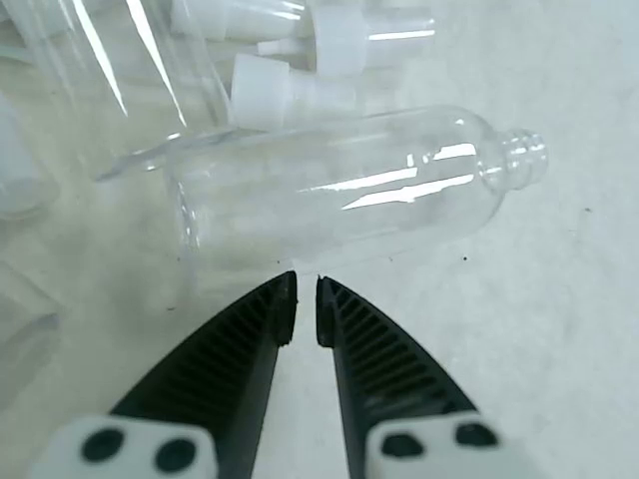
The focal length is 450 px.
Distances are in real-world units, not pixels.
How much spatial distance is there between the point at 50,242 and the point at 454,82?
162 mm

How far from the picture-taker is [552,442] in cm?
17.7

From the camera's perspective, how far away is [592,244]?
189 mm

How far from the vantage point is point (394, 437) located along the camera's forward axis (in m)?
0.08

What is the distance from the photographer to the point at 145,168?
0.526 ft

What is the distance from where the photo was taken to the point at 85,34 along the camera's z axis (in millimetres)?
157

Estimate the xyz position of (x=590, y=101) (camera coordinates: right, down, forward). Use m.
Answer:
(0.115, -0.061, 0.197)

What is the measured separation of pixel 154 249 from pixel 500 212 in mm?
134

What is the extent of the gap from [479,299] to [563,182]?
0.06 m

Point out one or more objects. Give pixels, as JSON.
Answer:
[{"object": "clear bottle", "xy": [339, 200]}]

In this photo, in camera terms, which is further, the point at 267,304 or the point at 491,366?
the point at 491,366

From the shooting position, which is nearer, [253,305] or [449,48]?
[253,305]

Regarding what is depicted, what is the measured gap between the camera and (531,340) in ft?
0.59

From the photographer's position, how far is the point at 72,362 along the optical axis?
14.6cm

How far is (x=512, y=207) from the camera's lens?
0.18 meters

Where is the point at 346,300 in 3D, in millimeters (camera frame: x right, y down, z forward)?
(5, 18, 130)

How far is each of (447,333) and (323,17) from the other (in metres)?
0.12
